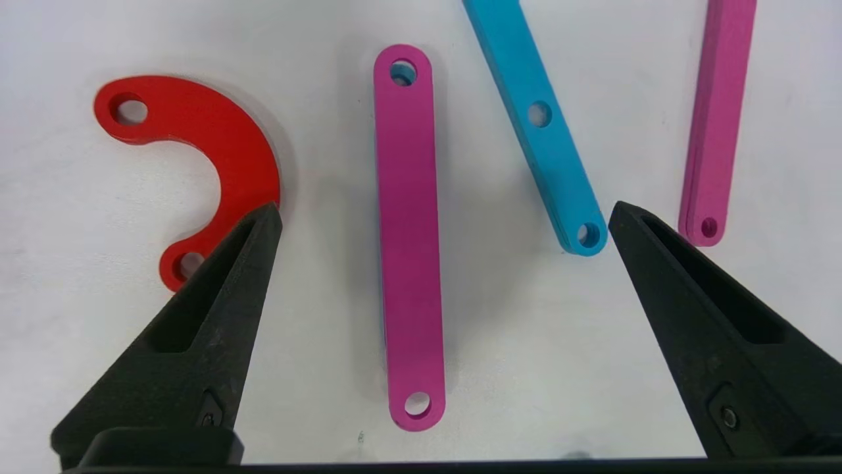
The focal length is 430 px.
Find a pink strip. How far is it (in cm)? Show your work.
Position in the image: (723, 64)
Endpoints: (692, 118), (739, 124)
Span in pixels = sqrt((739 - 692)^2 + (124 - 118)^2) = 47 px
Physical span: about 2.0 cm
Distance from the camera = focal length * physical span / span in pixels = 430 * 2.0 / 47 = 18.3 cm
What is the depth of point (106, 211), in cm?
13.1
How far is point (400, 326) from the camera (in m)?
0.143
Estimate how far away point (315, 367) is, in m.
0.148
